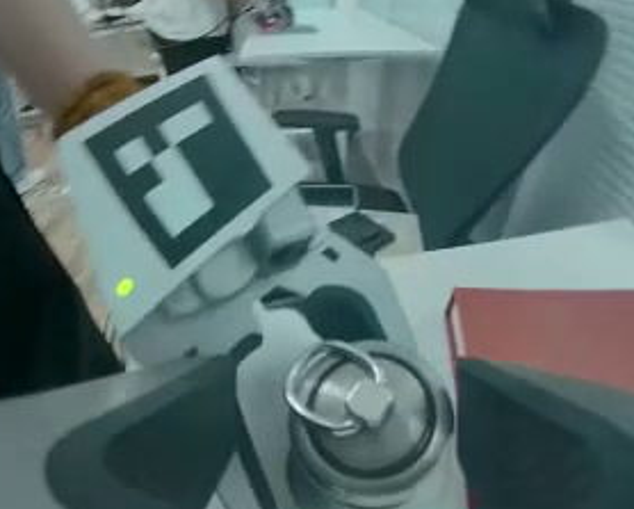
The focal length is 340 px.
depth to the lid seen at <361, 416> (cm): 10.7
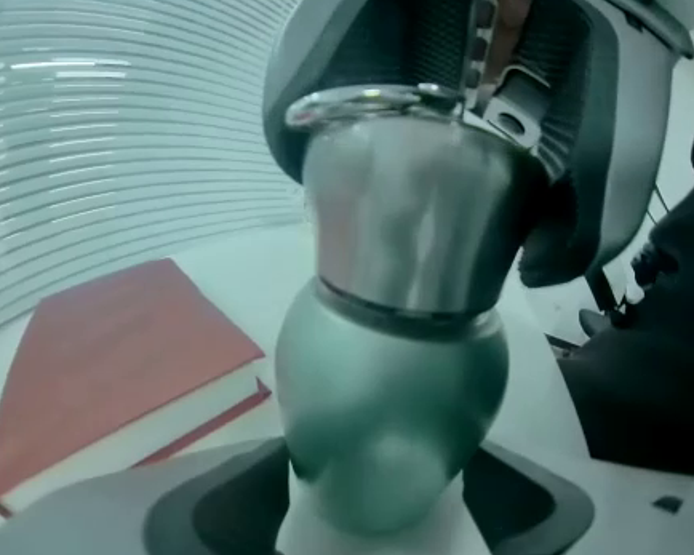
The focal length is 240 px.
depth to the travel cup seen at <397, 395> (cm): 4.2
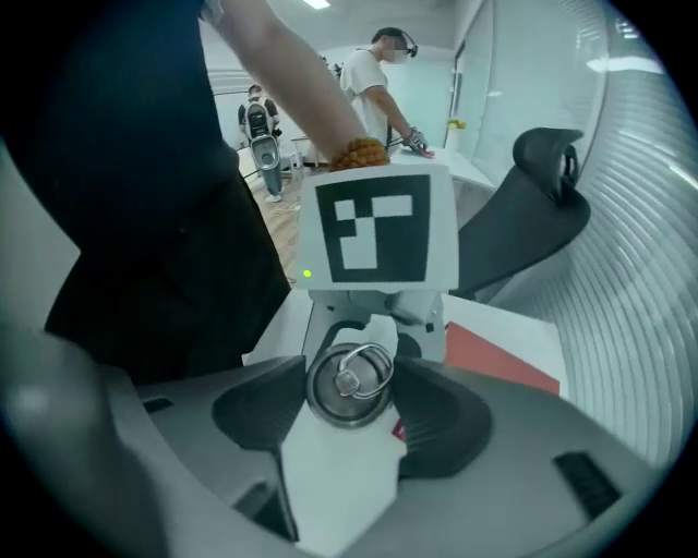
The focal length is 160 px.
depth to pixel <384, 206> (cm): 8.3
